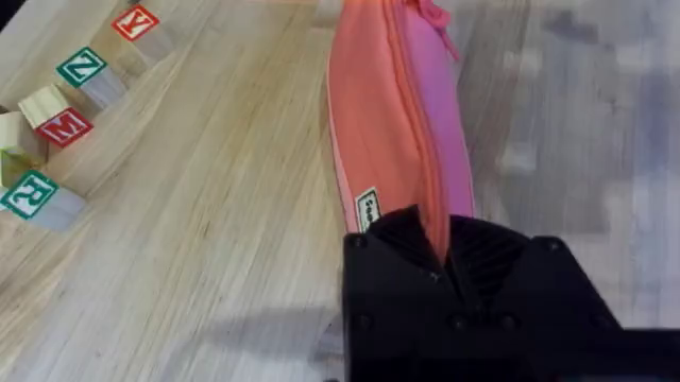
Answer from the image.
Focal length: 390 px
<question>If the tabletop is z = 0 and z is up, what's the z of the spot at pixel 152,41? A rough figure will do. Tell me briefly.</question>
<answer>Its height is 2 cm.</answer>
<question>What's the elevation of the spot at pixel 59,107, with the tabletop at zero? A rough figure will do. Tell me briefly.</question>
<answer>It's 3 cm up.</answer>
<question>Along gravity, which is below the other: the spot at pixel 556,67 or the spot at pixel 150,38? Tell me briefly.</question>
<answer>It's the spot at pixel 556,67.</answer>
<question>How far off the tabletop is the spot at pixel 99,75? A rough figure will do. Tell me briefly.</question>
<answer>It's 3 cm up.</answer>
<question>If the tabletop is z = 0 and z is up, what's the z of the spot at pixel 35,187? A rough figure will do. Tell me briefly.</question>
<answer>Its height is 3 cm.</answer>
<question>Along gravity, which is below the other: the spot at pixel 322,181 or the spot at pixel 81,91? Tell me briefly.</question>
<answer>The spot at pixel 322,181 is lower.</answer>
